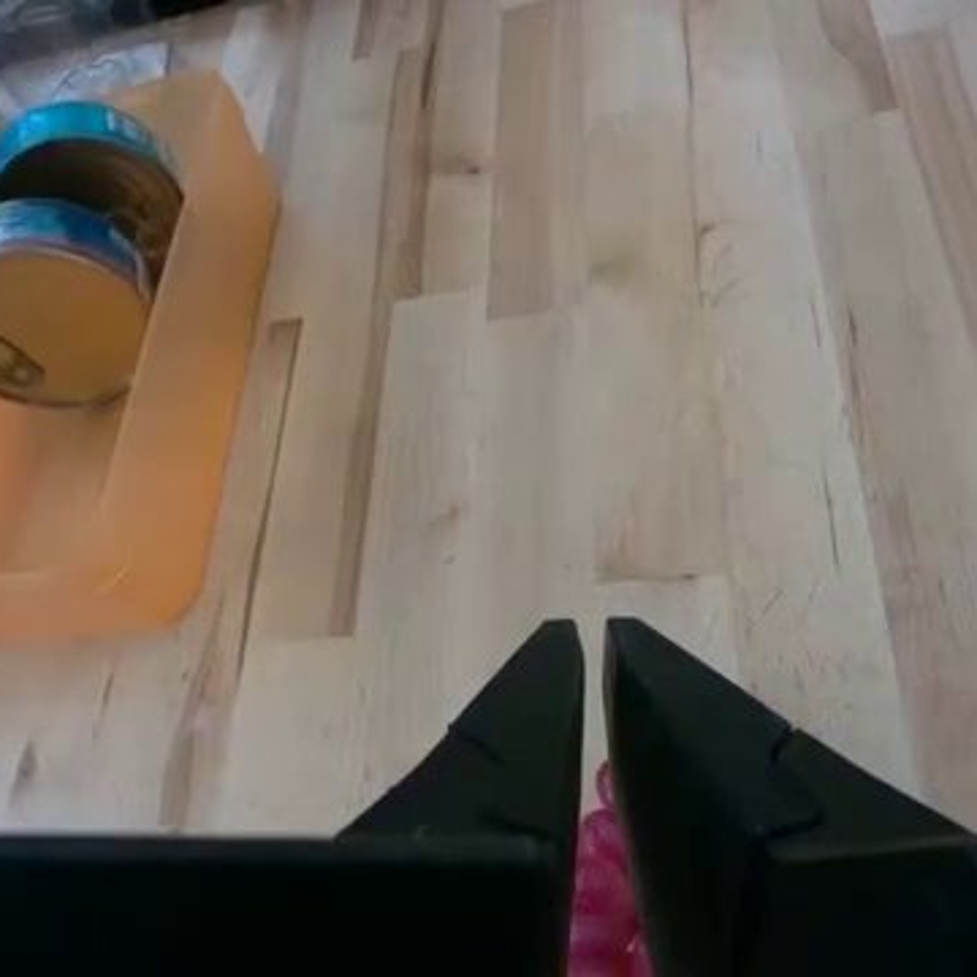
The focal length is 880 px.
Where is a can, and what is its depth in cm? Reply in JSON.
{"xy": [44, 294], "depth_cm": 35.8}
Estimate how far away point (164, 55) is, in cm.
54.4
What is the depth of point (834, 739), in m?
0.26
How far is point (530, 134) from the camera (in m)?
0.42
